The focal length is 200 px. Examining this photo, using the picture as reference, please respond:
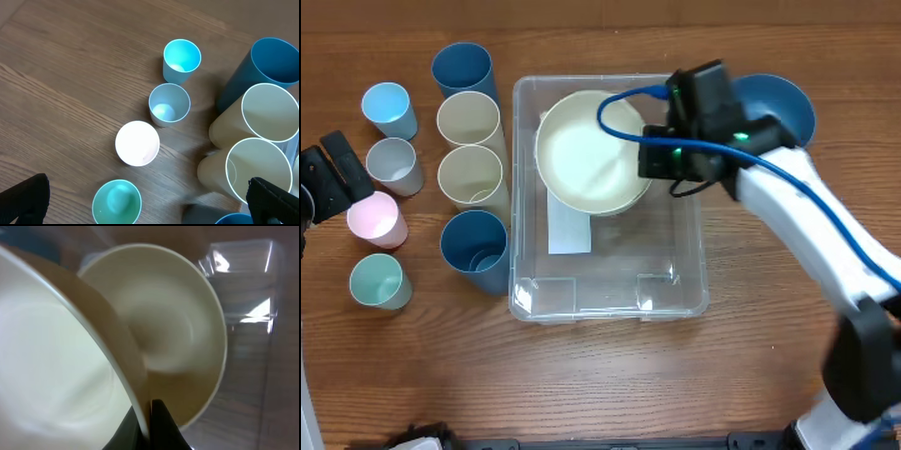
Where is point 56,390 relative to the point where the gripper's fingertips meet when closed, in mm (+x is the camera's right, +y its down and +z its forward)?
(-66, 3, 50)

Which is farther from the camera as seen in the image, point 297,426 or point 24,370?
point 297,426

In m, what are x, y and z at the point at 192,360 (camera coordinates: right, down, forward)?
(0.045, 0.024, 0.215)

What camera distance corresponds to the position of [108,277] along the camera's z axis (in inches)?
8.17

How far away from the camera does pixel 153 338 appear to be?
226 millimetres

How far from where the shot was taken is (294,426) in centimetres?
19.2

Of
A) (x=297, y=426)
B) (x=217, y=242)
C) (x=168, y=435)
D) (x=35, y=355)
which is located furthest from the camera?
(x=217, y=242)

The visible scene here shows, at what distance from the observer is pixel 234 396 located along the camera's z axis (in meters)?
0.212

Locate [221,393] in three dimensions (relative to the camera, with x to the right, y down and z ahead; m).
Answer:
(0.078, 0.060, 0.217)

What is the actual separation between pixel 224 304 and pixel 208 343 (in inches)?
1.81

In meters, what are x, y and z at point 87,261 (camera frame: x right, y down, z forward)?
(-0.090, -0.110, 0.290)

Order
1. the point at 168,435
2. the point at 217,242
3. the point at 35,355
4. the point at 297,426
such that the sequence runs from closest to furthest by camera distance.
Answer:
1. the point at 168,435
2. the point at 35,355
3. the point at 297,426
4. the point at 217,242

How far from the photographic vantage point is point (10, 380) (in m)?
0.141

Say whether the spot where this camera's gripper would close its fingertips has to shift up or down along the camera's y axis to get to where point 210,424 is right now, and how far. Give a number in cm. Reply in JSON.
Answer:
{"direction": "down", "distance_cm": 6.1}

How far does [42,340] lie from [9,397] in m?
0.050

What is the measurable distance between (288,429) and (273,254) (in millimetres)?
170

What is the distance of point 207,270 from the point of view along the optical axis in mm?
222

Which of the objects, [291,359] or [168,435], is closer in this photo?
[168,435]

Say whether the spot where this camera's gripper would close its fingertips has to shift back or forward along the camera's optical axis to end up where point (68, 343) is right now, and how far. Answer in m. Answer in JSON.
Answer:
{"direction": "forward", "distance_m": 0.041}

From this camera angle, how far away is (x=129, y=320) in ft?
0.747

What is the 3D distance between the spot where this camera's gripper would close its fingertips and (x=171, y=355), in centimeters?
13.1

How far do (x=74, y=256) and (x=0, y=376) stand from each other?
0.222 metres

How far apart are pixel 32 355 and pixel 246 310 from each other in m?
0.197

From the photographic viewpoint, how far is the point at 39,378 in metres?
0.143

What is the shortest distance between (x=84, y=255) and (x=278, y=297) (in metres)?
0.255

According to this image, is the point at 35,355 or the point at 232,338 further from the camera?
the point at 232,338

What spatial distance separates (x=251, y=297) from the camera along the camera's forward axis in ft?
0.672
